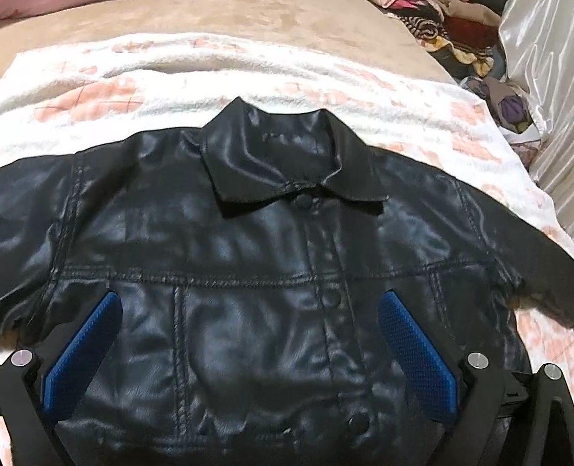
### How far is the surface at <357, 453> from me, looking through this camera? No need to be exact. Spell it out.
One hundred eighty-five millimetres

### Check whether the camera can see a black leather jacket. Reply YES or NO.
YES

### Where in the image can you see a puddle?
No puddle in view

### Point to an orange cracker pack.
No orange cracker pack in view

